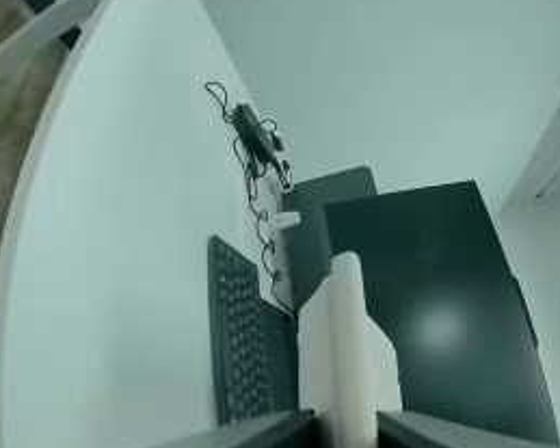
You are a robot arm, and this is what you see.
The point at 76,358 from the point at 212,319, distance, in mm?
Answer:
186
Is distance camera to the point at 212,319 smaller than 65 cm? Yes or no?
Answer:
yes
